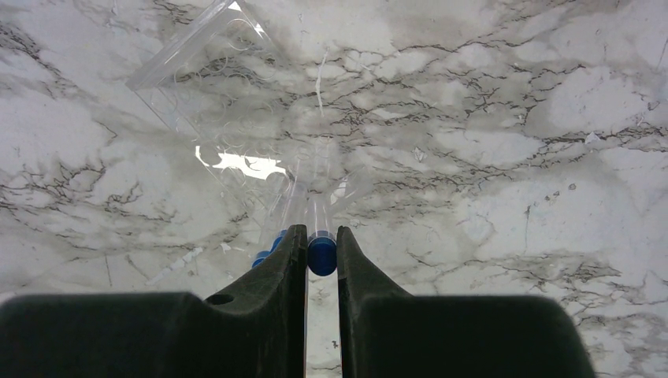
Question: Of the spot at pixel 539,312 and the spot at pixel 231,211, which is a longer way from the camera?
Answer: spot at pixel 231,211

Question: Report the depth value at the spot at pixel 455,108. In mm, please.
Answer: 229

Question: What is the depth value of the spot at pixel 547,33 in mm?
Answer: 213

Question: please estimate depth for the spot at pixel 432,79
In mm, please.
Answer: 221

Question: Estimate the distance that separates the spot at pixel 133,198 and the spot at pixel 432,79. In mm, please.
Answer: 225

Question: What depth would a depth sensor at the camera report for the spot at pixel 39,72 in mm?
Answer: 212

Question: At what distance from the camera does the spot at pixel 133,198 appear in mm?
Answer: 245

